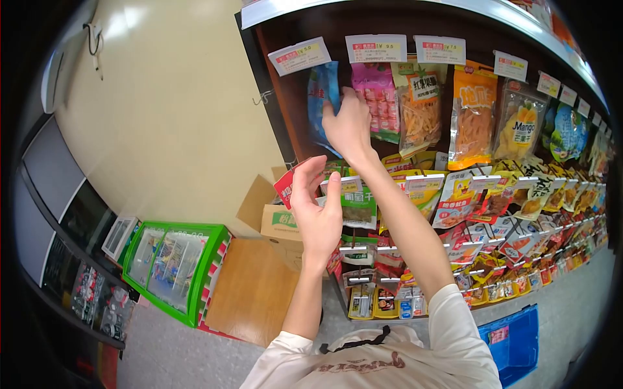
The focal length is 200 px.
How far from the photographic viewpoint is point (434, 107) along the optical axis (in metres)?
0.321

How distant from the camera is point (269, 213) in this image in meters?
0.696

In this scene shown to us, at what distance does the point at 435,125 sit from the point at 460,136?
0.063 metres

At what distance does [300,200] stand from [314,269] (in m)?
0.105

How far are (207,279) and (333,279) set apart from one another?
2.390ft

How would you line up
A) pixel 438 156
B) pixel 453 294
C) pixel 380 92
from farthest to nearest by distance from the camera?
pixel 438 156 > pixel 380 92 > pixel 453 294

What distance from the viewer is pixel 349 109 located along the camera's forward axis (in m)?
0.290

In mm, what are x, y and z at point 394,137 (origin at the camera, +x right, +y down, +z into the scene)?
(161, -140, 385)

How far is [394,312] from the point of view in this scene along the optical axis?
44.31 inches

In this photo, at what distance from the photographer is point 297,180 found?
0.281 meters

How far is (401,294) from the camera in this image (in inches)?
41.63

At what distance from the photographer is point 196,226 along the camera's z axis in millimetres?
1204

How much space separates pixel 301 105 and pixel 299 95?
25 millimetres

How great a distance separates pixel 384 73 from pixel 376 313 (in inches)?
52.65

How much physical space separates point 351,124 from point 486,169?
1.257 ft

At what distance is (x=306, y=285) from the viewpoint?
0.974 ft

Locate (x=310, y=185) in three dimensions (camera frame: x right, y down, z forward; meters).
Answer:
(-0.014, -0.031, 0.340)

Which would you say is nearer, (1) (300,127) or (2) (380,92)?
(2) (380,92)

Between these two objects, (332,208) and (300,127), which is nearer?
(332,208)

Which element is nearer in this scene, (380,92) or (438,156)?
(380,92)

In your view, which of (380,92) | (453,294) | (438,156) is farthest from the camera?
(438,156)

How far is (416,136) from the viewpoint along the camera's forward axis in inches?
13.97

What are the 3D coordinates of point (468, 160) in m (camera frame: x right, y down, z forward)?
(0.337, -0.098, 0.347)
